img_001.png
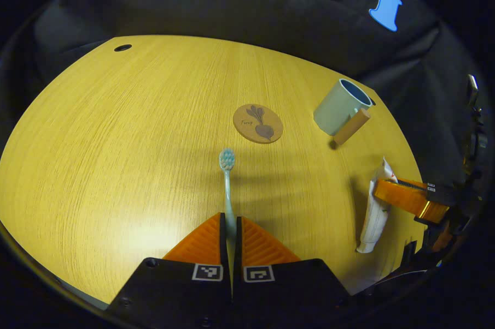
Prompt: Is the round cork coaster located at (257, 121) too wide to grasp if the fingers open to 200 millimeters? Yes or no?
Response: No

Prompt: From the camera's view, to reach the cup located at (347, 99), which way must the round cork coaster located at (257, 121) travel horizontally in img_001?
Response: right

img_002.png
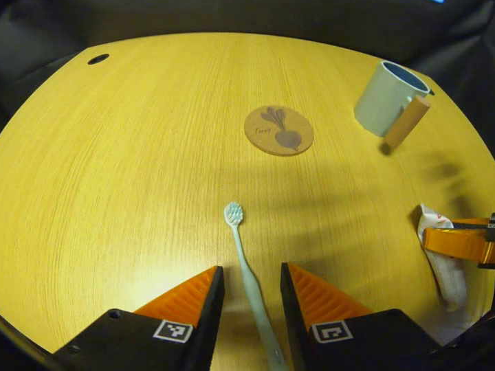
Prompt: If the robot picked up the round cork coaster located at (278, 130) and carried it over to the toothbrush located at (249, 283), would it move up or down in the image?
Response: down

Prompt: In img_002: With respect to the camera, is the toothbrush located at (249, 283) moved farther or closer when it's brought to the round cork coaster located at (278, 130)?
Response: farther

